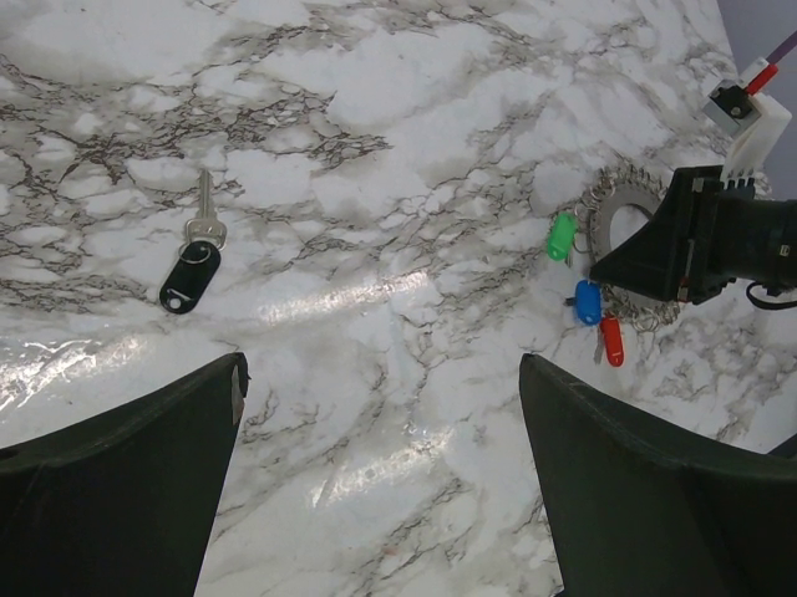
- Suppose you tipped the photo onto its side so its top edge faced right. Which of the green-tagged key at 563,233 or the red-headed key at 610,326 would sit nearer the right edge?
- The green-tagged key
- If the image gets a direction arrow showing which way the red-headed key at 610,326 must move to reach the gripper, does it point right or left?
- Left
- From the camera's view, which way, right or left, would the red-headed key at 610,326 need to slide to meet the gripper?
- Left
